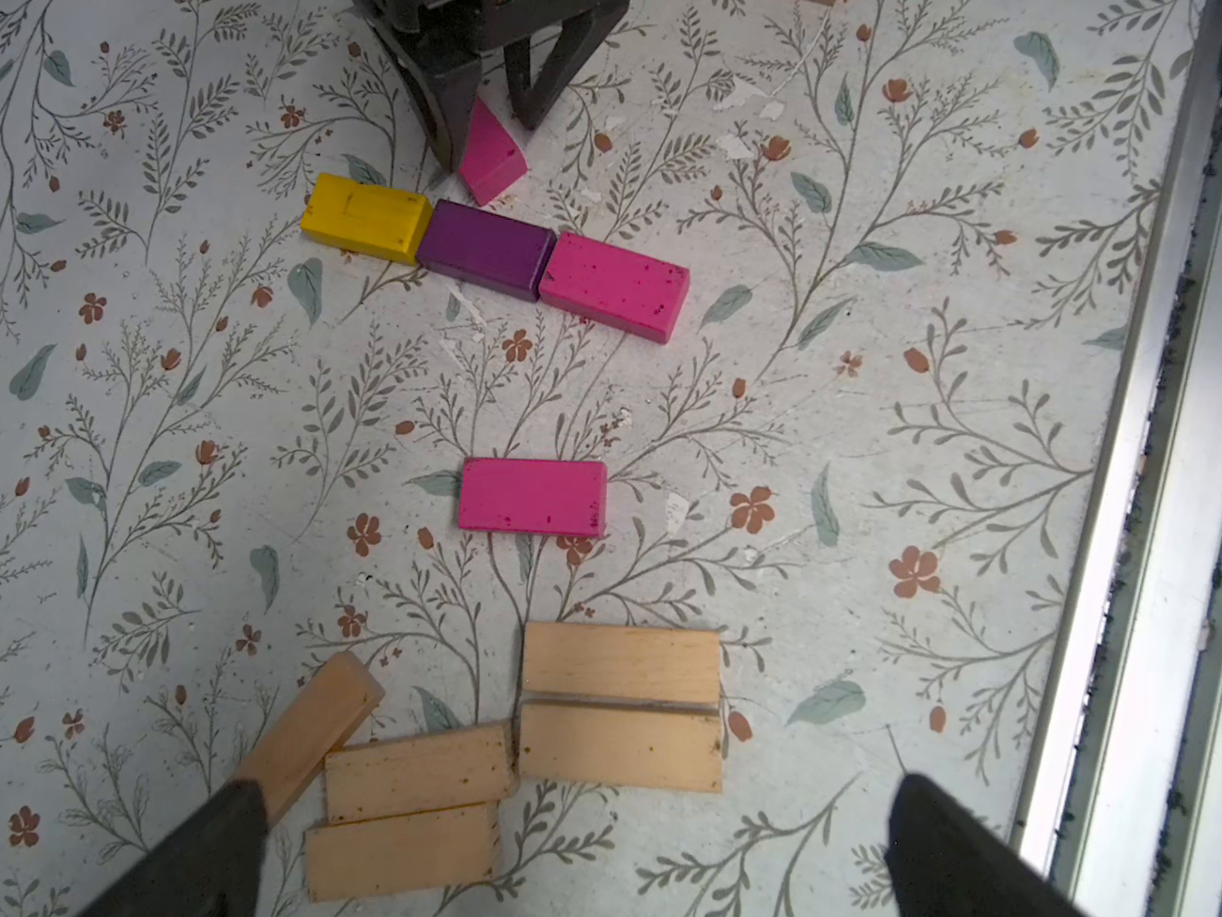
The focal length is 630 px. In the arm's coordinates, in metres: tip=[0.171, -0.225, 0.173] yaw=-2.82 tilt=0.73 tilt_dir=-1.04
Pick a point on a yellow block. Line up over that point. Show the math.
Yellow block: at (362, 220)
Going straight down, the gripper lands at: (646, 694)
Offset right in the picture ≈ -0.126 m
Offset up in the picture ≈ 0.197 m
Picture right, in the arm's axes = (cos(yaw), sin(yaw)) = (cos(-2.82), sin(-2.82)) = (-0.949, -0.316)
Picture up, in the arm's axes = (-sin(yaw), cos(yaw)) = (0.316, -0.949)
Move = offset right × picture right + offset up × picture up = -0.126 × (-0.949, -0.316) + 0.197 × (0.316, -0.949) = (0.182, -0.147) m
Target = tip + move = (0.171, -0.225) + (0.182, -0.147) = (0.353, -0.372) m
Distance to move = √(0.182² + (-0.147)²) = 0.234 m
Lined up before the move (within 0.02 m)? 0.234 ≥ 0.02, so no
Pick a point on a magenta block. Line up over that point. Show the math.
Magenta block: at (537, 497)
Going straight down, the gripper lands at: (646, 694)
Offset right in the picture ≈ -0.042 m
Offset up in the picture ≈ 0.071 m
Picture right, in the arm's axes = (cos(yaw), sin(yaw)) = (cos(-2.82), sin(-2.82)) = (-0.949, -0.316)
Picture up, in the arm's axes = (-sin(yaw), cos(yaw)) = (0.316, -0.949)
Move = offset right × picture right + offset up × picture up = -0.042 × (-0.949, -0.316) + 0.071 × (0.316, -0.949) = (0.062, -0.054) m
Target = tip + move = (0.171, -0.225) + (0.062, -0.054) = (0.233, -0.279) m
Distance to move = √(0.062² + (-0.054)²) = 0.082 m
Lined up before the move (within 0.02 m)? 0.082 ≥ 0.02, so no
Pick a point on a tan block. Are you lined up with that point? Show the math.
Tan block: at (425, 849)
Going straight down, the gripper lands at: (646, 694)
Offset right in the picture ≈ -0.085 m
Offset up in the picture ≈ -0.053 m
Picture right, in the arm's axes = (cos(yaw), sin(yaw)) = (cos(-2.82), sin(-2.82)) = (-0.949, -0.316)
Picture up, in the arm's axes = (-sin(yaw), cos(yaw)) = (0.316, -0.949)
Move = offset right × picture right + offset up × picture up = -0.085 × (-0.949, -0.316) + (-0.053) × (0.316, -0.949) = (0.064, 0.077) m
Target = tip + move = (0.171, -0.225) + (0.064, 0.077) = (0.235, -0.148) m
Distance to move = √(0.064² + 0.077²) = 0.100 m
Lined up (within 0.02 m)? 0.100 ≥ 0.02, so no
